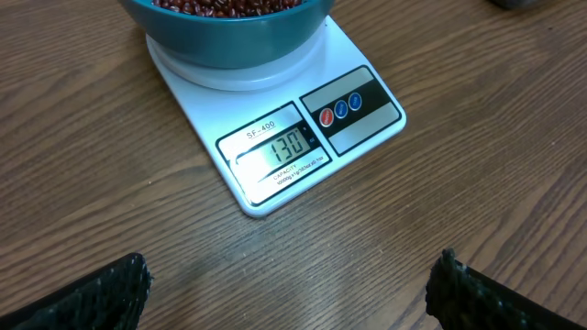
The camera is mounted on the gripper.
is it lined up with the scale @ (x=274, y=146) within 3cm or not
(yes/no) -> Yes
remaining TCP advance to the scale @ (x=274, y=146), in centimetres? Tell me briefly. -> Still 13.2cm.
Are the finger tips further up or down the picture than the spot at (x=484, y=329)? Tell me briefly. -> In the picture, the finger tips appear further up.
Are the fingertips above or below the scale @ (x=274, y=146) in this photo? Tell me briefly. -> In the photo, the fingertips are below the scale @ (x=274, y=146).
